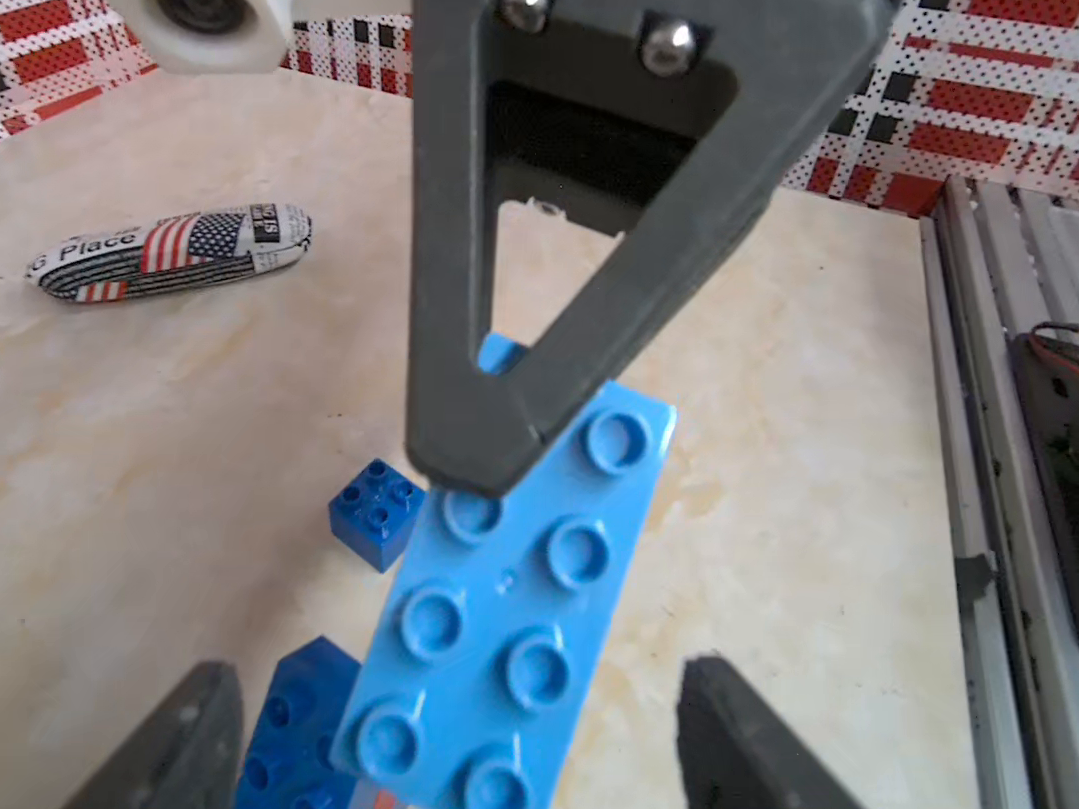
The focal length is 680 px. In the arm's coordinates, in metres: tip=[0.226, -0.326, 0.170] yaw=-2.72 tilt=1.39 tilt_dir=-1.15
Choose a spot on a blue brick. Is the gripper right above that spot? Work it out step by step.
Blue brick: pixel (488, 641)
Where the gripper would land: (456, 693)
Gap right in the image ≈ 0.004 m
Gap up in the image ≈ 0.004 m
Image right, in the arm's axes = (cos(yaw), sin(yaw)) = (cos(-2.72), sin(-2.72)) = (-0.912, -0.409)
Image up, in the arm's axes = (-sin(yaw), cos(yaw)) = (0.409, -0.912)
Move = gap right × image right + gap up × image up = 0.004 × (-0.912, -0.409) + 0.004 × (0.409, -0.912) = (-0.002, -0.005) m
Goal = tip + move = (0.226, -0.326) + (-0.002, -0.005) = (0.224, -0.331) m
Length of the move = √((-0.002)² + (-0.005)²) = 0.005 m
Lined up (within 0.02 m)? 0.005 < 0.02, so yes
